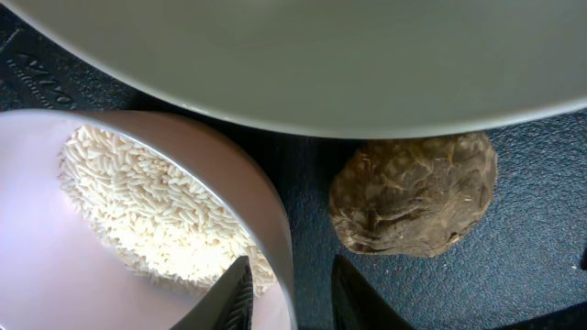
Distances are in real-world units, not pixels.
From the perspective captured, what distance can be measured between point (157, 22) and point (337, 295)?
0.273ft

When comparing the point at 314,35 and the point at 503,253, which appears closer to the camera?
the point at 314,35

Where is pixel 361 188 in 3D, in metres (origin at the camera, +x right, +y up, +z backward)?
(0.020, -0.007, -0.090)

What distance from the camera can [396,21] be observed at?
0.225ft

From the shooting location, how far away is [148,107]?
11.6 centimetres

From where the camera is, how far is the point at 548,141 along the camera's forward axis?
0.092 meters

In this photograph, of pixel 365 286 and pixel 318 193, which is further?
pixel 318 193

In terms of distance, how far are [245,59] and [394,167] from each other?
0.049 metres

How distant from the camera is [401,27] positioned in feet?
0.219

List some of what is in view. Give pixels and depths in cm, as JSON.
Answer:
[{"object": "rice", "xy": [157, 211], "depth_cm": 10.8}, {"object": "pink bowl", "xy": [55, 266], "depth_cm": 12.1}]

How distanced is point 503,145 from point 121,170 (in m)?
0.128

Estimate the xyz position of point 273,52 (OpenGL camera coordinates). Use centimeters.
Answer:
(-0.5, 2.6, -6.9)

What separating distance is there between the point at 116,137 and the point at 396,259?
11.4cm

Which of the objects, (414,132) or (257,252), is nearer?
(414,132)

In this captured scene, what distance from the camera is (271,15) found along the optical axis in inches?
3.13

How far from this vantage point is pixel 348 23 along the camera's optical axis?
0.238 ft

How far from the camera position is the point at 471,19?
61 millimetres

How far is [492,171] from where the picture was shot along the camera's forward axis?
0.276ft
